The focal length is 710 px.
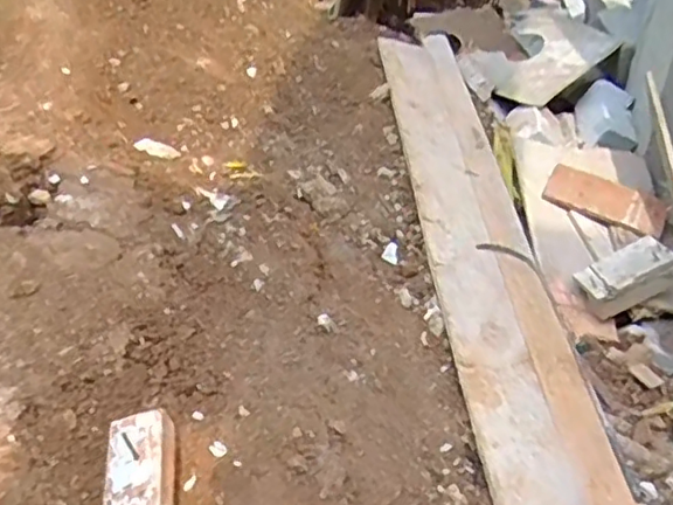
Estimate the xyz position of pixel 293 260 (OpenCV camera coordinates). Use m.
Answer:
(-0.071, 0.013, 1.211)

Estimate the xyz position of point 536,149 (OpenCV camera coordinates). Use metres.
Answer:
(0.503, -0.259, 1.777)

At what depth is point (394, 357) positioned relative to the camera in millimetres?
1196

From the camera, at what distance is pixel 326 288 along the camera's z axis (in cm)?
123.5

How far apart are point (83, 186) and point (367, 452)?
58.9cm

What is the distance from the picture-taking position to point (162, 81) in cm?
153.0

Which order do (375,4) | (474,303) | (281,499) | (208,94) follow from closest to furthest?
(281,499) < (474,303) < (208,94) < (375,4)

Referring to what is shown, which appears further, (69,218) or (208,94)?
(208,94)

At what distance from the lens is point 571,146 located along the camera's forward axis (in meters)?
1.86

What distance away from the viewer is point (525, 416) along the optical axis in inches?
45.28

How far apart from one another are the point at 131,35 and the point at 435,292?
83.8 centimetres

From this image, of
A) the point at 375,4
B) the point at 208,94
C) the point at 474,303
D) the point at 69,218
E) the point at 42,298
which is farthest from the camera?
the point at 375,4

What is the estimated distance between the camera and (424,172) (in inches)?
65.54

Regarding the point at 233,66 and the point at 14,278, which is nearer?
the point at 14,278

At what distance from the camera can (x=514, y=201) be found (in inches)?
65.01

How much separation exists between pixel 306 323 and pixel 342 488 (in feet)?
0.90

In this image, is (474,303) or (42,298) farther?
(474,303)

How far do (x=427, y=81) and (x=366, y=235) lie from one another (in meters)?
0.74

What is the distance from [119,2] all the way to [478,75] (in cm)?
100.1

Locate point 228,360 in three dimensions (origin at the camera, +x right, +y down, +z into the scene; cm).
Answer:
(-14.2, 14.3, 94.7)

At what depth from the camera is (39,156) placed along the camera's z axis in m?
1.16

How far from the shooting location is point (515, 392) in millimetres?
1186

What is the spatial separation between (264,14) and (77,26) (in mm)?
652
